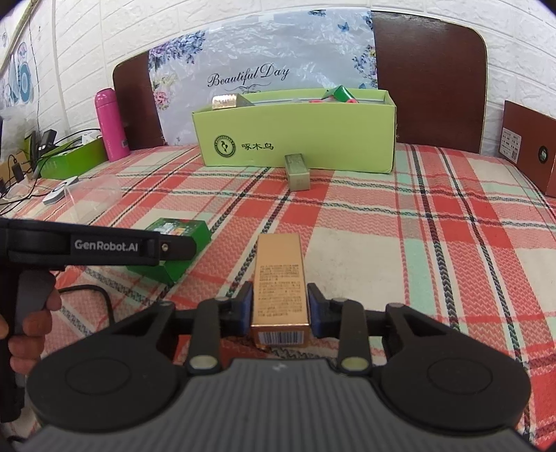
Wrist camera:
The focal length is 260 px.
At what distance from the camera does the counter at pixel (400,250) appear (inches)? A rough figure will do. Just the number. 8
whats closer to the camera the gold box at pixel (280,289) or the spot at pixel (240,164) gold box at pixel (280,289)
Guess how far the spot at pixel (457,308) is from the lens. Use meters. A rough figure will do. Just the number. 0.14
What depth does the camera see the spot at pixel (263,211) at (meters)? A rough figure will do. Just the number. 0.26
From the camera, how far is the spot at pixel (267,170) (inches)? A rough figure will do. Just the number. 13
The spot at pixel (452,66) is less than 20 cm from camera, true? No.
